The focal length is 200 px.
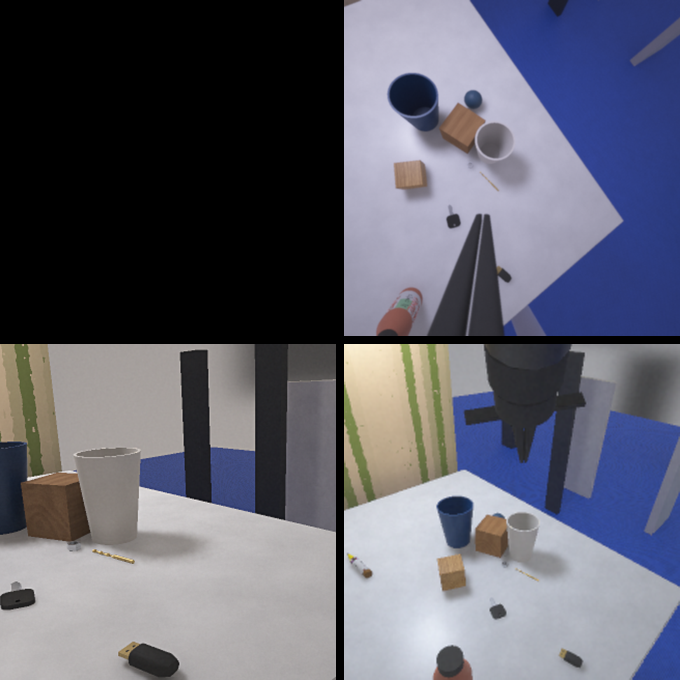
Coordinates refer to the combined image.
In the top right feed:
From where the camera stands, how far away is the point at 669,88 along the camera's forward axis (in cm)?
161.4

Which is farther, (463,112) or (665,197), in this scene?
(665,197)

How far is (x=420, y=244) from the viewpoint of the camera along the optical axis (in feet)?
1.26

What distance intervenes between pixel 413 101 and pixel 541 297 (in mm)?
1209

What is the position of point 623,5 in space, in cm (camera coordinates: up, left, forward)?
(127.9, -86.4, 165.1)

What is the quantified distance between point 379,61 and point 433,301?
50.7cm

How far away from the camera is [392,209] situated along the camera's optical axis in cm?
38.1

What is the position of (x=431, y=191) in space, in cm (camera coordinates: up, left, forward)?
(-4.8, 16.6, 40.3)

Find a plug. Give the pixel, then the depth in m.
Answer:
(503,274), 0.400 m

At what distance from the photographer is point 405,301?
1.041 feet

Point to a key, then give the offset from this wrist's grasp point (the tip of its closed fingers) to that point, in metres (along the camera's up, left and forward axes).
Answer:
(452, 218), offset (-0.067, 0.100, 0.256)

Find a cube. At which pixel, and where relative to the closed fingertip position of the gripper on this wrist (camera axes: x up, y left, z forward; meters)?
(410, 175), offset (0.022, 0.165, 0.211)

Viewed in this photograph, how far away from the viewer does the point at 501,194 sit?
0.43 metres

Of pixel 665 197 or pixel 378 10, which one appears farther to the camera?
pixel 665 197

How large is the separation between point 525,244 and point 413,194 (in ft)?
0.83

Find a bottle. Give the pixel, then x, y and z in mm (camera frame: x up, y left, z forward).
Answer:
(400, 314), at (-214, 164, 285)

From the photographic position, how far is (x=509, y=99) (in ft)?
1.56

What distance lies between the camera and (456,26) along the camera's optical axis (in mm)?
474

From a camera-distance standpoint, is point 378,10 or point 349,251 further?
point 378,10

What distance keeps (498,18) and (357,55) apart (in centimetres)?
127.6

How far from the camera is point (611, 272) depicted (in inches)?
50.26

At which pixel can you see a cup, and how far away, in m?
(494, 141), 0.433 m
